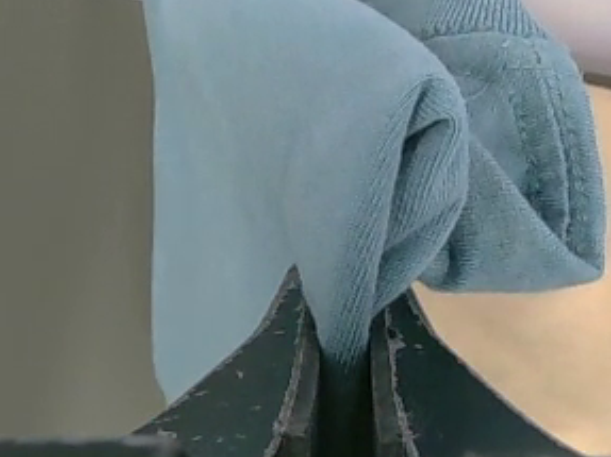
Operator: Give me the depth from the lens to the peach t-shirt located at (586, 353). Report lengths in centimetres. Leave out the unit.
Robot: 44.3
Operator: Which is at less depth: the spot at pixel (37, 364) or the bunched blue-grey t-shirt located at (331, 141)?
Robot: bunched blue-grey t-shirt located at (331, 141)
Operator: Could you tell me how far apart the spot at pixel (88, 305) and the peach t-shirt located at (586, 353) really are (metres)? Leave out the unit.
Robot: 0.266
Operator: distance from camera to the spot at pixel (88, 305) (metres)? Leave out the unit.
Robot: 0.452
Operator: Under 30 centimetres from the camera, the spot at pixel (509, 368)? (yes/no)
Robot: no
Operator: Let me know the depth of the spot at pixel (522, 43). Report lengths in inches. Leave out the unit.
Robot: 5.7
